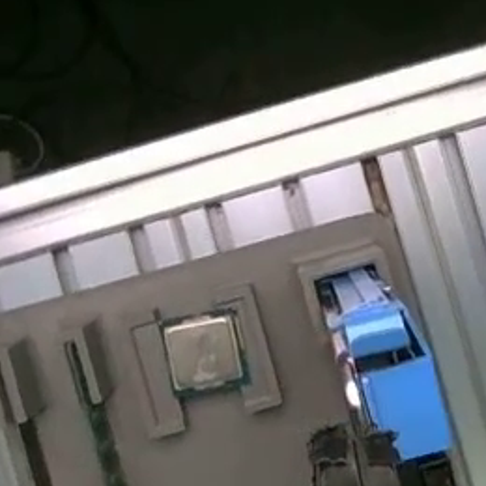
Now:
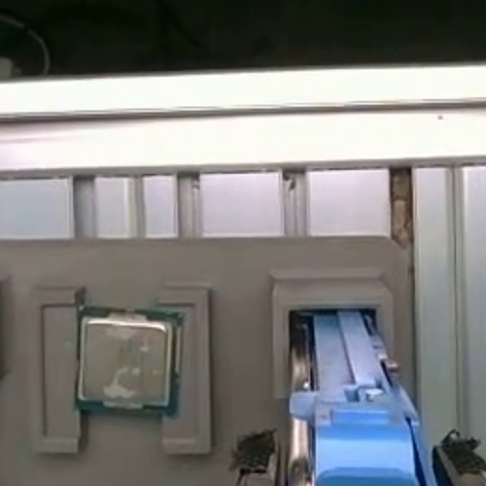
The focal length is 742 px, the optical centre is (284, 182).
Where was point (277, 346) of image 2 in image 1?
[311, 309]
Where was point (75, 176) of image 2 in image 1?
[129, 228]
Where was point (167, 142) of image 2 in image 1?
[189, 185]
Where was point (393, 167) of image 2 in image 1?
[363, 159]
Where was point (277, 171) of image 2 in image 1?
[277, 184]
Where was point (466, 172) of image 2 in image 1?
[417, 149]
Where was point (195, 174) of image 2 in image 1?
[217, 203]
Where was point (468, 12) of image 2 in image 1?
[406, 2]
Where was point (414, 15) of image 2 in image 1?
[359, 18]
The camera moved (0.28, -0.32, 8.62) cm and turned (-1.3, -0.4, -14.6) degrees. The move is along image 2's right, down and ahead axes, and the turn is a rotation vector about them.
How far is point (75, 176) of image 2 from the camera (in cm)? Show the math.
Match in image 1: (129, 228)
Lens distortion: small
With the camera's turn undone = (129, 228) rotated by (1.3, 0.4, 14.6) degrees = (130, 171)
Shift in x = 130 - 75 = 55 px
Pixels from centre = 130 - 284 = -154 px
Depth = (focal length × move right - pixels from centre × move ahead) / shift = (742 × 0.28 - (-154) × 8.62) / 55 = (207.76 - (-1327.48)) / 55 = 1535.24 / 55 = 27.9 cm
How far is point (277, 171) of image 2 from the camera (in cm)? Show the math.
Match in image 1: (277, 184)
Lens distortion: small
With the camera's turn undone = (277, 184) rotated by (1.3, 0.4, 14.6) degrees = (284, 166)
Shift in x = 284 - 277 = 7 px, too small to triangulate
Estimated depth ≈ 27.7 cm
